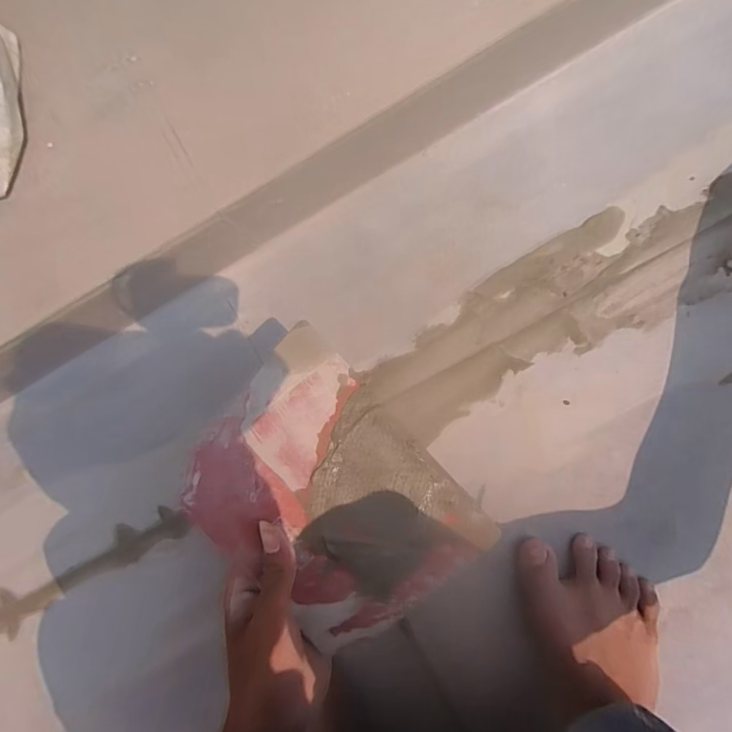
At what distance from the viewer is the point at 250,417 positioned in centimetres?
31.2

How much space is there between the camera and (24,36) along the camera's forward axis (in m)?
0.344

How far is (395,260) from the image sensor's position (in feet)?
1.354

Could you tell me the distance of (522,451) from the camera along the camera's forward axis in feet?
1.350

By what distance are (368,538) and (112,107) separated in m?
0.379

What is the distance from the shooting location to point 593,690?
36.4cm

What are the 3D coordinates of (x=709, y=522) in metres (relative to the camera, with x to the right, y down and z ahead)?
(0.311, 0.140, 0.393)

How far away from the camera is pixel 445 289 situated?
0.412 meters

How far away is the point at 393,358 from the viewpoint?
0.424 metres

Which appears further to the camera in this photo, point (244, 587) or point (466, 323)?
point (466, 323)

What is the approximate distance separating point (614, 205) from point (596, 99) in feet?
0.315

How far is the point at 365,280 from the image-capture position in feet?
1.372

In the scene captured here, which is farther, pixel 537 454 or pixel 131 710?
pixel 131 710

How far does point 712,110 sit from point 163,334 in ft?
1.797

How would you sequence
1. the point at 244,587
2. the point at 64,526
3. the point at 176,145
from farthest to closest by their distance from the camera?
the point at 64,526
the point at 176,145
the point at 244,587

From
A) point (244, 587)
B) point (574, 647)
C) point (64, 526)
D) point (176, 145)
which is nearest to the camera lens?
point (244, 587)

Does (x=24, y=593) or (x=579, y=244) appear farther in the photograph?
(x=24, y=593)

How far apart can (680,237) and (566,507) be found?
266 mm

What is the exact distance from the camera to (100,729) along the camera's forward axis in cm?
48.0

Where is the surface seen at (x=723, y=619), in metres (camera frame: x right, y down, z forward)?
(0.321, 0.226, 0.392)

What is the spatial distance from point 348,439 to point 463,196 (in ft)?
0.821

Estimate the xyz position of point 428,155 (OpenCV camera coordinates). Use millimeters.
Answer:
(59, -199, 406)

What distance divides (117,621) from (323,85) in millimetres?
549
